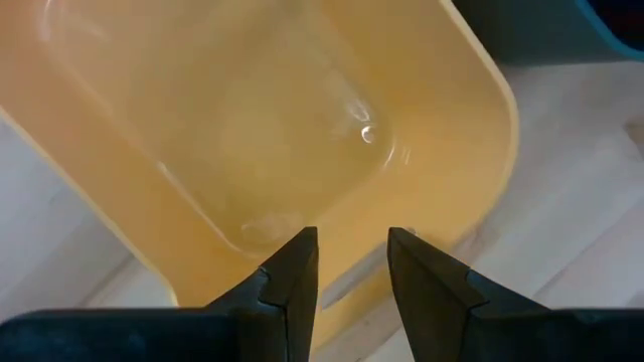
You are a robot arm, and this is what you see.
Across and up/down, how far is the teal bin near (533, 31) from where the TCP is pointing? Right 7.1 cm; up 6.8 cm
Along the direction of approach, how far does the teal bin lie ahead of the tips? About 4.1 cm
